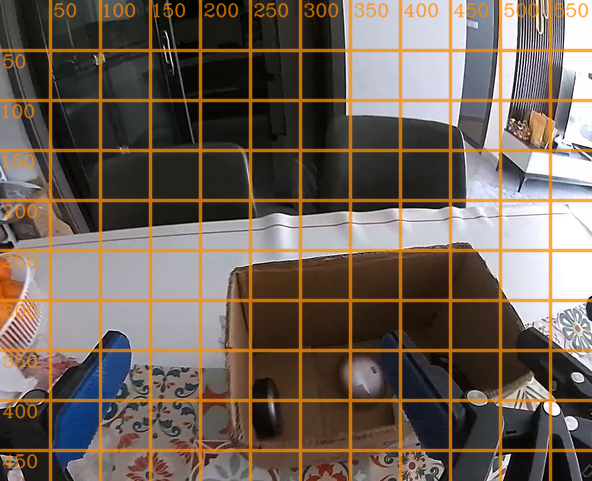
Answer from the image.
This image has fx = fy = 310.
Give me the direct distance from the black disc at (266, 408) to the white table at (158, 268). About 32.3cm.
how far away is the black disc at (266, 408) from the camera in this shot Its depth is about 24.9cm.
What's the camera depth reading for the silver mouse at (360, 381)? Depth: 30.8cm.
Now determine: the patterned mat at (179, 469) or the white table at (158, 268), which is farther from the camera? The more distant is the white table.
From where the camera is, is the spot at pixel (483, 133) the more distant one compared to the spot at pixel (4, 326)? Yes.
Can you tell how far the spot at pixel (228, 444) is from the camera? Looks like 26.9cm.
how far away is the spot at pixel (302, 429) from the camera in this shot That's 27.7cm.
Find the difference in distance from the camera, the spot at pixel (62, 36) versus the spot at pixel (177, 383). Estimated 57.8cm.
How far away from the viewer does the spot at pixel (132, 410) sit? The camera is 28.8cm from the spot at pixel (132, 410).
